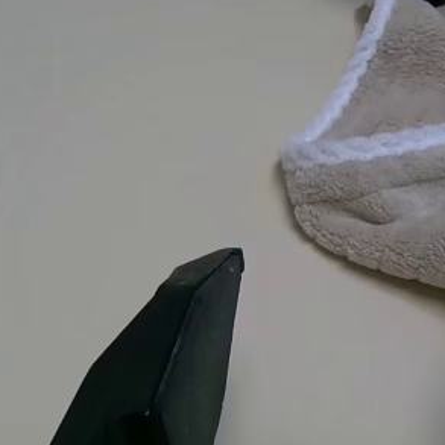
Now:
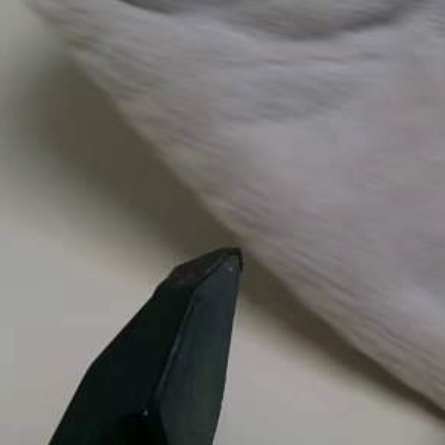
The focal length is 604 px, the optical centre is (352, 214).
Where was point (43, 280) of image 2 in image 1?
[150, 245]
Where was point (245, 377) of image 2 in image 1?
[295, 306]
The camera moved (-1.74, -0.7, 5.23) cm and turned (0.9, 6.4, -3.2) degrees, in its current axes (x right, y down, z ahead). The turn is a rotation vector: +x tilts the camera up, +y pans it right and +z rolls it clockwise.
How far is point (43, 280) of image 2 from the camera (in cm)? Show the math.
In image 1: (150, 245)
Lens distortion: small
With the camera's turn undone = (150, 245) rotated by (-0.9, -6.4, 3.2) degrees = (70, 242)
Shift in y = 242 - 280 = -38 px
Pixels from centre = 242 - 214 = 28 px
Depth = (focal length × move down - pixels from centre × move ahead) / shift = (604 × (-0.7) - 28 × 5.23) / (-38) = (-422.8 - 146.44) / (-38) = -569.24 / (-38) = 15.0 cm
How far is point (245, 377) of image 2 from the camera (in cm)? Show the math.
In image 1: (295, 306)
Lens distortion: small
With the camera's turn undone = (295, 306) rotated by (-0.9, -6.4, 3.2) degrees = (220, 312)
Shift in y = 312 - 377 = -65 px
Pixels from centre = 312 - 214 = 98 px
Depth = (focal length × move down - pixels from centre × move ahead) / shift = (604 × (-0.7) - 98 × 5.23) / (-65) = (-422.8 - 512.54) / (-65) = -935.34 / (-65) = 14.4 cm
